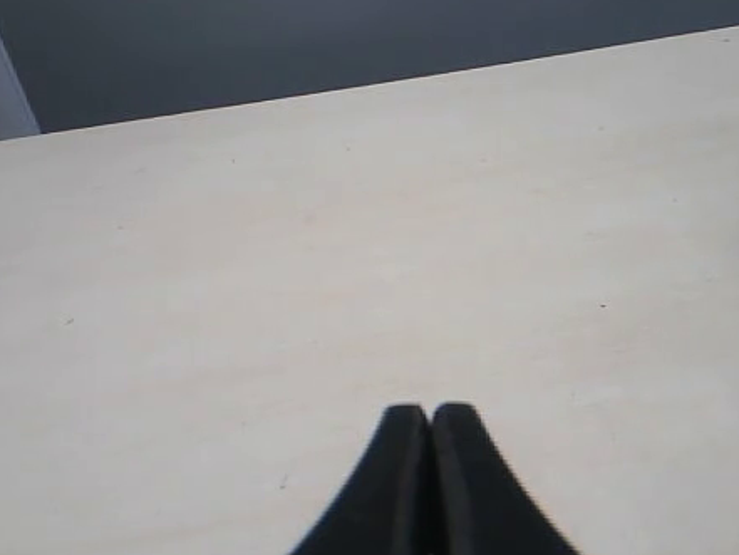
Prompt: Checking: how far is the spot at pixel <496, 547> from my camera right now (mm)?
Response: about 79 mm

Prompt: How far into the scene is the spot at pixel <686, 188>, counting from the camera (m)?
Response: about 0.511 m

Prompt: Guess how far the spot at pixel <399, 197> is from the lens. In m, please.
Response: about 0.547 m

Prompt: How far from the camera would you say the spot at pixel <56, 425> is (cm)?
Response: about 41.6 cm

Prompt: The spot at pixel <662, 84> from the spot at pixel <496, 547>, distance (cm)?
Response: about 62.1 cm

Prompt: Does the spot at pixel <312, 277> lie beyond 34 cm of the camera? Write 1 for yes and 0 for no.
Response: 1

